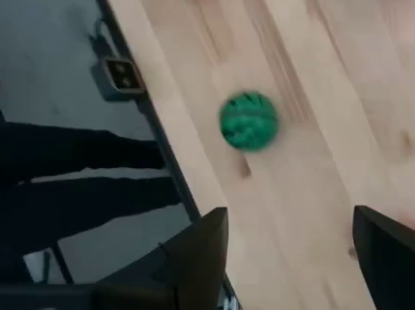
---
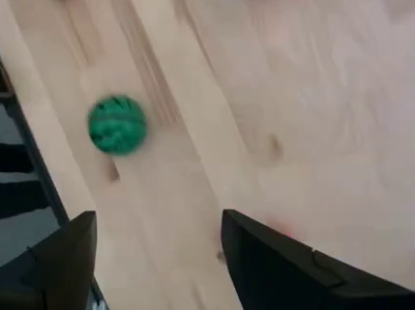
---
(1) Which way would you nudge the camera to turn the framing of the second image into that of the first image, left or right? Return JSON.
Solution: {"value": "left"}
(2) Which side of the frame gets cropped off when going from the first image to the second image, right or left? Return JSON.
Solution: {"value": "left"}
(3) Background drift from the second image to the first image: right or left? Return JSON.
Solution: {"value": "right"}
